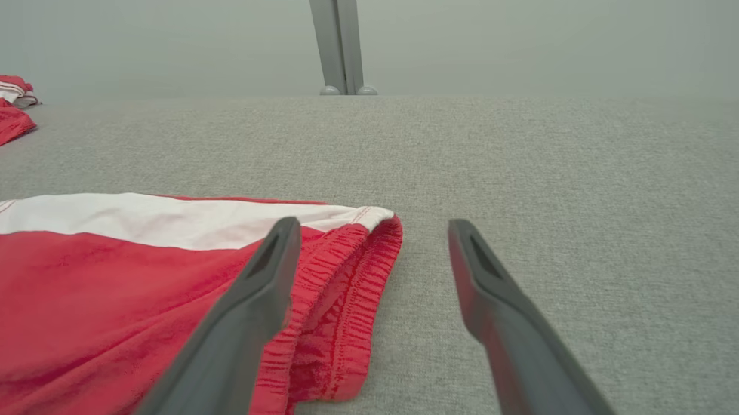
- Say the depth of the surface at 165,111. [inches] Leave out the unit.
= 16.1
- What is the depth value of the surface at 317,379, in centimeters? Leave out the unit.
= 17.0
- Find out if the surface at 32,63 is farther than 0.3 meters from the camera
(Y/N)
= Y.
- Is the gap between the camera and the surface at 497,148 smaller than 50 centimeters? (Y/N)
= Y.
